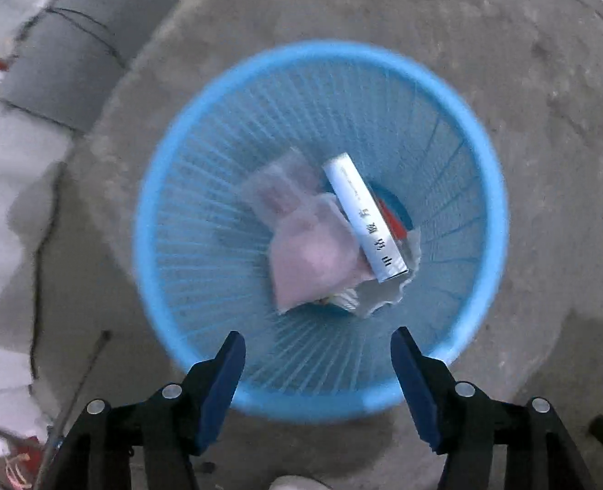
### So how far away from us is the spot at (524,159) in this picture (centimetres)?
Around 28.1 cm.

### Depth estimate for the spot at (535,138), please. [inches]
Its depth is about 10.9 in.

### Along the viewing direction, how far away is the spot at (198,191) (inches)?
About 9.2 in.

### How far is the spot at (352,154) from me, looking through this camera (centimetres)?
The spot at (352,154) sits about 26.7 cm away.

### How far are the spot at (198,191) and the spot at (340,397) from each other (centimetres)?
Estimated: 19.8 cm.

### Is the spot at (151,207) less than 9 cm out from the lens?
No.

